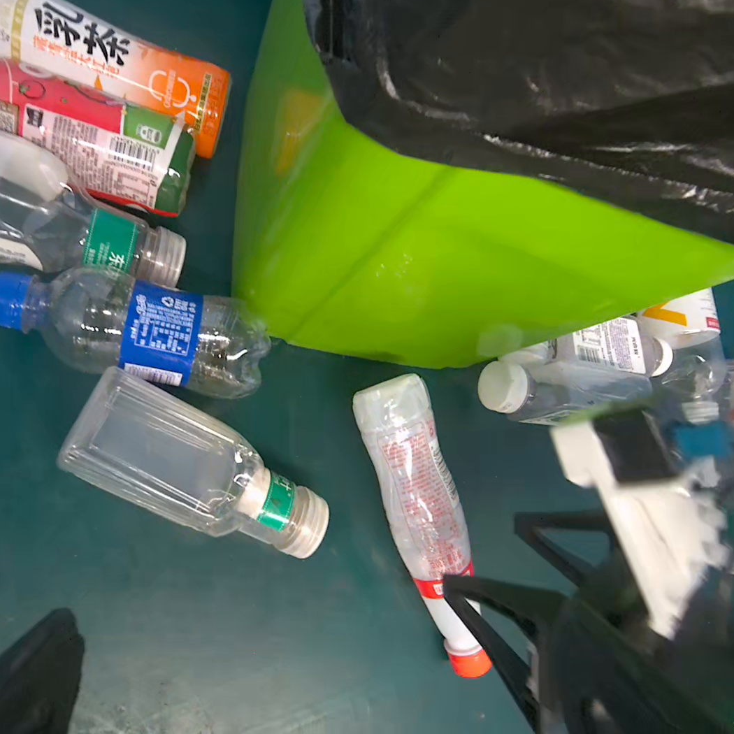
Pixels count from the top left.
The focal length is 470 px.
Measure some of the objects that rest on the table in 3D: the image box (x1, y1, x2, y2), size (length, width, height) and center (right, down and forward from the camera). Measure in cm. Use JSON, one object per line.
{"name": "clear plastic bottle", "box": [58, 368, 329, 559], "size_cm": [15.4, 5.3, 6.1], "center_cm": [-9.7, 6.3, 27.9]}

